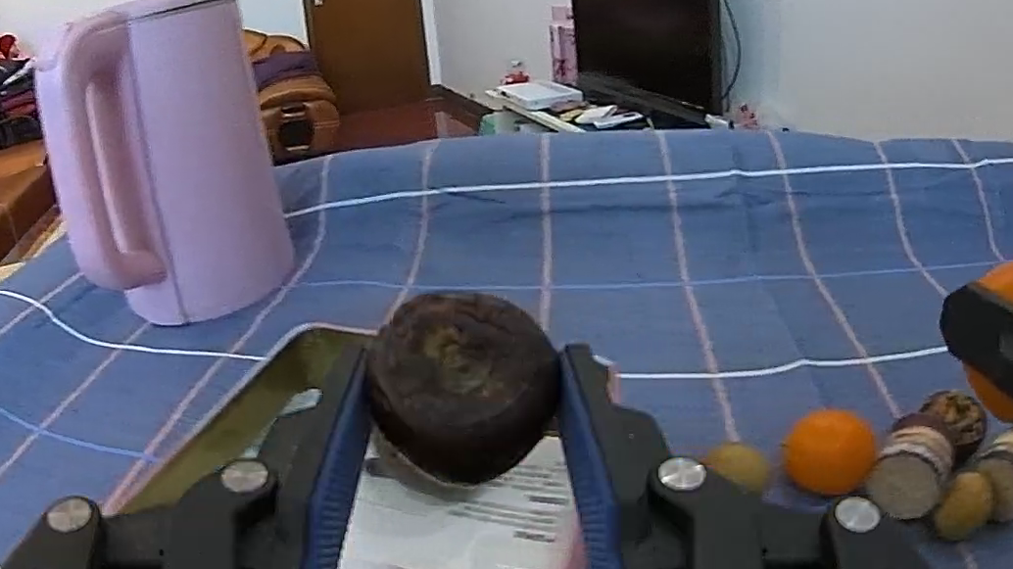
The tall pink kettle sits 33cm from the camera.
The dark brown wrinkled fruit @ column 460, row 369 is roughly 4cm across.
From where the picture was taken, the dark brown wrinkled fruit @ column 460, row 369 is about 10cm away.
